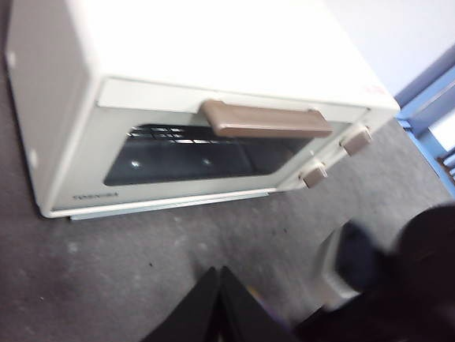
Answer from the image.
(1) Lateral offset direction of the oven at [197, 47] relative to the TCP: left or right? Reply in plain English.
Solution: That's left.
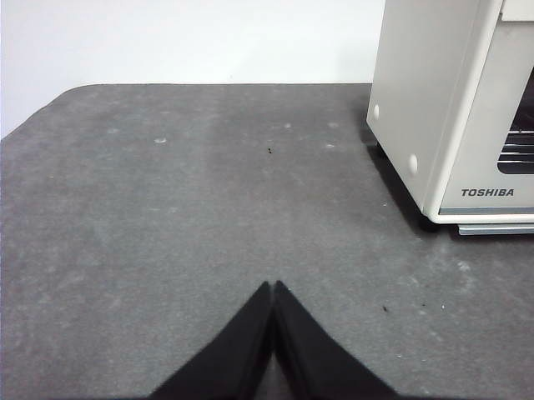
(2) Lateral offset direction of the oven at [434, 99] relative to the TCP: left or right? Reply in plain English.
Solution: That's right.
